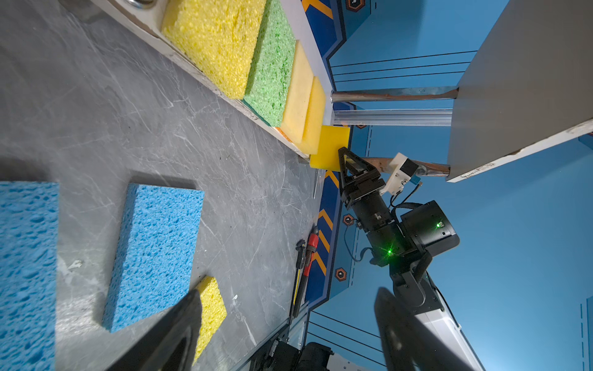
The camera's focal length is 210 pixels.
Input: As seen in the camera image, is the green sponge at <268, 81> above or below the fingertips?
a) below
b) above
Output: b
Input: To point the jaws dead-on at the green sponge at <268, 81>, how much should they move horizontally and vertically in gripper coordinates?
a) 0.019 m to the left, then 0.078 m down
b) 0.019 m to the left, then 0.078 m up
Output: b
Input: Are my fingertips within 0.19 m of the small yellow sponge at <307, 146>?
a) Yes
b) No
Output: b
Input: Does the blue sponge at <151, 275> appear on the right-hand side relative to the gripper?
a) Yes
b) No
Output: b
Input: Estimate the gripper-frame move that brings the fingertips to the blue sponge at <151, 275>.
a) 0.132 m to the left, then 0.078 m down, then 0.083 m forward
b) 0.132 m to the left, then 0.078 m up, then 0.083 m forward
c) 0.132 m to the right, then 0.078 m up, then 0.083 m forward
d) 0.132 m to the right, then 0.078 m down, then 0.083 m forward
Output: a
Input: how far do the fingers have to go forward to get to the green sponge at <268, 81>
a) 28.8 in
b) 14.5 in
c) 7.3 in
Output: c
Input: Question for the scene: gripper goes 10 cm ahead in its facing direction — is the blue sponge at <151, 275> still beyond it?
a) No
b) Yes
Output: a
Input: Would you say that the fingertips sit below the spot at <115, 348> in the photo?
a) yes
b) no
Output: b
